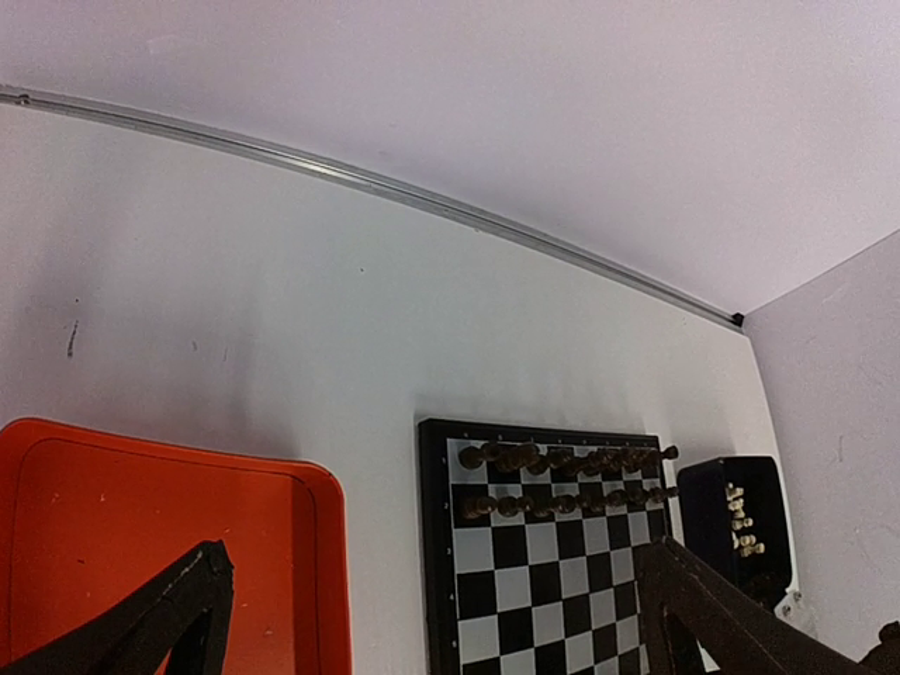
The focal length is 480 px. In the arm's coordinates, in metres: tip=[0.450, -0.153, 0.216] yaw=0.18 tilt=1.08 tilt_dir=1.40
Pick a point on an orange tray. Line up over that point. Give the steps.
Orange tray: at (141, 521)
Going straight down, the gripper lands at: (251, 570)
Error right in the image ≈ -0.068 m
Error up in the image ≈ 0.017 m
Image right, in the arm's axes = (cos(yaw), sin(yaw)) = (cos(0.18), sin(0.18)) = (0.984, 0.179)
Image up, in the arm's axes = (-sin(yaw), cos(yaw)) = (-0.179, 0.984)
Move = error right · image right + error up · image up = -0.068 · (0.984, 0.179) + 0.017 · (-0.179, 0.984) = (-0.070, 0.005) m
Goal = tip + move = (0.450, -0.153) + (-0.070, 0.005) = (0.380, -0.148) m
Distance to move = √((-0.070)² + 0.005²) = 0.070 m
Lined up before the move (within 0.02 m)? 0.070 ≥ 0.02, so no
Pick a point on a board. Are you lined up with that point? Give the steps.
Board: at (542, 591)
Going straight down, the gripper lands at: (251, 570)
Error right in the image ≈ 0.208 m
Error up in the image ≈ -0.008 m
Image right, in the arm's axes = (cos(yaw), sin(yaw)) = (cos(0.18), sin(0.18)) = (0.984, 0.179)
Image up, in the arm's axes = (-sin(yaw), cos(yaw)) = (-0.179, 0.984)
Move = error right · image right + error up · image up = 0.208 · (0.984, 0.179) + (-0.008) · (-0.179, 0.984) = (0.206, 0.029) m
Goal = tip + move = (0.450, -0.153) + (0.206, 0.029) = (0.656, -0.124) m
Distance to move = √(0.206² + 0.029²) = 0.208 m
Lined up (within 0.02 m)? 0.208 ≥ 0.02, so no
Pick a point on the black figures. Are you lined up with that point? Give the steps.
Black figures: at (561, 459)
Going straight down, the gripper lands at: (251, 570)
Error right in the image ≈ 0.199 m
Error up in the image ≈ 0.087 m
Image right, in the arm's axes = (cos(yaw), sin(yaw)) = (cos(0.18), sin(0.18)) = (0.984, 0.179)
Image up, in the arm's axes = (-sin(yaw), cos(yaw)) = (-0.179, 0.984)
Move = error right · image right + error up · image up = 0.199 · (0.984, 0.179) + 0.087 · (-0.179, 0.984) = (0.180, 0.121) m
Goal = tip + move = (0.450, -0.153) + (0.180, 0.121) = (0.630, -0.032) m
Distance to move = √(0.180² + 0.121²) = 0.217 m
Lined up (within 0.02 m)? 0.217 ≥ 0.02, so no
